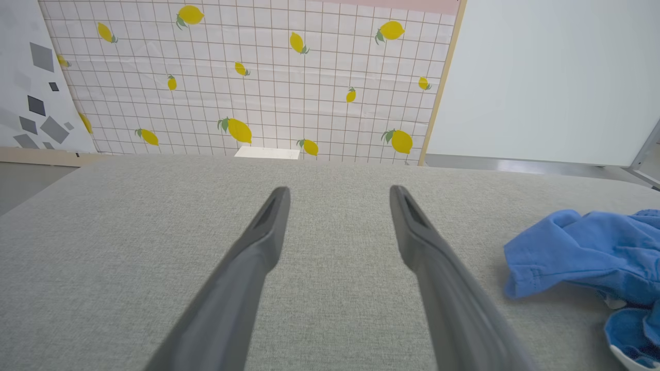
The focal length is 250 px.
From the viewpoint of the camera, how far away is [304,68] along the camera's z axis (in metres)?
0.784

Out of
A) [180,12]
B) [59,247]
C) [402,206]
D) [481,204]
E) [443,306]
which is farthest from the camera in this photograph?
[180,12]

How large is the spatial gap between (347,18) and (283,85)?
0.902ft

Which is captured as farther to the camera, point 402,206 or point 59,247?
point 59,247

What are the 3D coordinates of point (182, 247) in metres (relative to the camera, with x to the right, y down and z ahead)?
(-0.136, 0.068, 0.233)

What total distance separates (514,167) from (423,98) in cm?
67.3

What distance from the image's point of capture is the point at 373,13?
708mm

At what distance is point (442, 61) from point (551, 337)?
78.6 centimetres

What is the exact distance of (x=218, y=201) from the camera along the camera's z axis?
0.969 ft

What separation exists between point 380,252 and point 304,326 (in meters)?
0.099

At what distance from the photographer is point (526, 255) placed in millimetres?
202

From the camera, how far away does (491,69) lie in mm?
922

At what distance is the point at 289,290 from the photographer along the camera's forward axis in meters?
0.201

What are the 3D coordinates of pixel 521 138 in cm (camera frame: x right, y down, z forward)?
(85.2, -16.2, 107.0)

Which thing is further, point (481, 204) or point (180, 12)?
point (180, 12)

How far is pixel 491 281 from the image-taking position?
0.219 m

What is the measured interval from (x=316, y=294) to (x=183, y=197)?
0.203m

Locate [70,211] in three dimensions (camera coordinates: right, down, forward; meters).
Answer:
(-0.294, 0.042, 0.275)

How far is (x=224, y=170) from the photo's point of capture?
1.193 feet

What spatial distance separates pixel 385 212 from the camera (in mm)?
295

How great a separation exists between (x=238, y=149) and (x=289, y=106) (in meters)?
0.251

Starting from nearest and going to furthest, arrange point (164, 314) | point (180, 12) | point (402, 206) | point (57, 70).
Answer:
point (402, 206)
point (164, 314)
point (180, 12)
point (57, 70)

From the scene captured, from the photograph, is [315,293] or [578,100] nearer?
[315,293]
